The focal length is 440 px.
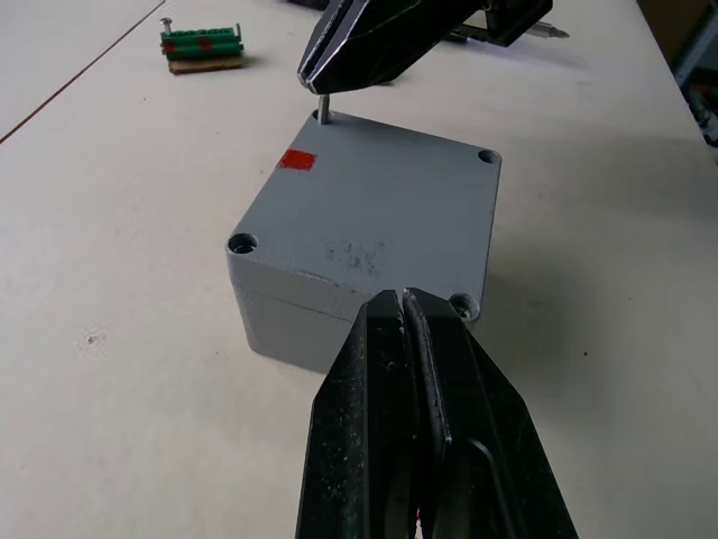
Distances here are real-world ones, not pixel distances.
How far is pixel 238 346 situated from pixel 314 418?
0.333 ft

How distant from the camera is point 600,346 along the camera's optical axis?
170 mm

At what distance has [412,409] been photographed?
0.203ft

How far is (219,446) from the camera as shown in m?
0.14

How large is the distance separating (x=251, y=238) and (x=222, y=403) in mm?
60

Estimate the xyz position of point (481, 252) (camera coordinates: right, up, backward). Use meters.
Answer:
(0.034, 0.004, -0.122)

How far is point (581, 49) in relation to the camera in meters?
0.33

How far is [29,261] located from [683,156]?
0.34 metres

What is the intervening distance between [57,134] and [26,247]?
75mm

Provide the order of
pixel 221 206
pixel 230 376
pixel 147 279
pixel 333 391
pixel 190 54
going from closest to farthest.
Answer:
1. pixel 333 391
2. pixel 230 376
3. pixel 147 279
4. pixel 221 206
5. pixel 190 54

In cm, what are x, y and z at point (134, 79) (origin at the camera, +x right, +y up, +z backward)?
(-13.1, 11.0, -25.3)

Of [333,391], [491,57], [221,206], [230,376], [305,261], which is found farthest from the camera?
[491,57]

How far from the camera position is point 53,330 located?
15.5 centimetres

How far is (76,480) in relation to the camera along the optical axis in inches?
5.02

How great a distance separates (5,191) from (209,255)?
0.10 metres

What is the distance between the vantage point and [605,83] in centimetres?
30.0

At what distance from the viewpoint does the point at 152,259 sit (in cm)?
17.7

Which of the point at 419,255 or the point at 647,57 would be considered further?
the point at 647,57

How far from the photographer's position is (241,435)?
0.455 feet

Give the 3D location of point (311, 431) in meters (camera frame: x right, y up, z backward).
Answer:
(-0.007, -0.023, -0.062)

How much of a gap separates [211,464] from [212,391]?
0.02 meters

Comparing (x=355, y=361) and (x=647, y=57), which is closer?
(x=355, y=361)

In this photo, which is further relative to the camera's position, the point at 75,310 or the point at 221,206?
the point at 221,206
